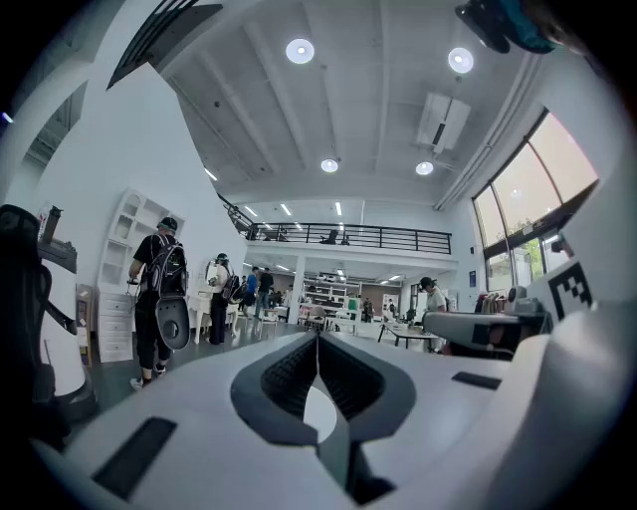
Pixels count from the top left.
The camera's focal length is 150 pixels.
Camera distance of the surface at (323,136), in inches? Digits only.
180.0
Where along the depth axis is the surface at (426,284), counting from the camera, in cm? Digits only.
217.0
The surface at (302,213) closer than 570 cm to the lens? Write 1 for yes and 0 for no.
0
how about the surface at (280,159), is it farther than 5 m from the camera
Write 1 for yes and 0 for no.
1
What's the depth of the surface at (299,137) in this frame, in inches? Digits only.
183.3
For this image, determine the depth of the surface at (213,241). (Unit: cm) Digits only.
275.0
